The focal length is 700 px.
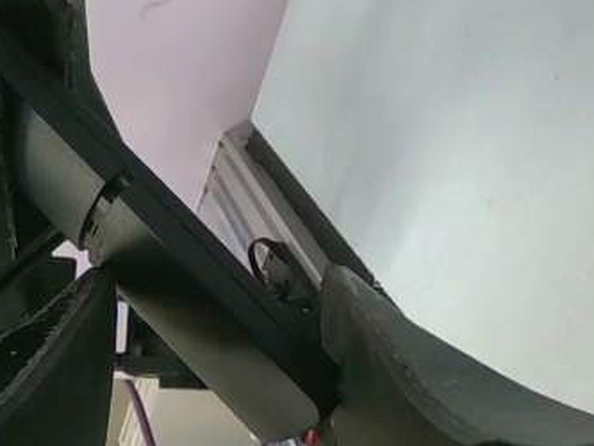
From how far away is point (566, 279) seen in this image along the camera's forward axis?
0.35m

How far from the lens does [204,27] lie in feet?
2.32

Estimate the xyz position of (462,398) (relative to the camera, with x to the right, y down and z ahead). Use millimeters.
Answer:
(19, 20, 81)

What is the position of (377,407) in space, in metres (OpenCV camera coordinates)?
(0.011, 0.025, 0.097)

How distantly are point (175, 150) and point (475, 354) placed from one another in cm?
46.0

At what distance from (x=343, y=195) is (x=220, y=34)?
0.882 feet

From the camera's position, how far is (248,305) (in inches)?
4.97

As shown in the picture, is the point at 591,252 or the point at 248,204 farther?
the point at 248,204

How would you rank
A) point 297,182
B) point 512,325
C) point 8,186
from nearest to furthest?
point 8,186 → point 512,325 → point 297,182

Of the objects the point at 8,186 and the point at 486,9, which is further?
the point at 486,9

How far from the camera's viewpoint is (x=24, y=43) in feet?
0.43

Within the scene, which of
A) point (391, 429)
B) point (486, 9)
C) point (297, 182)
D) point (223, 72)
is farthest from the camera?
point (223, 72)

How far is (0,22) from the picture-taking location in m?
0.13

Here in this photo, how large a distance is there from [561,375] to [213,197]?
49.9 cm

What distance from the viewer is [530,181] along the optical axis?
1.250 feet

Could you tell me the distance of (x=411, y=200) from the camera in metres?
0.47

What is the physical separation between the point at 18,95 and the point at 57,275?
205mm

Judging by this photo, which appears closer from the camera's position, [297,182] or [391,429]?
[391,429]

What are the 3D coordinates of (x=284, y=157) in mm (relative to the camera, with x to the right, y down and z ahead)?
(-12, -60, 646)

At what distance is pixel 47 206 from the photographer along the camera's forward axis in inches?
5.66

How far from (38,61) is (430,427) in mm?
100

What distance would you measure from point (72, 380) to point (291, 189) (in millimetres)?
540

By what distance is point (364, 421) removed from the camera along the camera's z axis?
10.6 cm
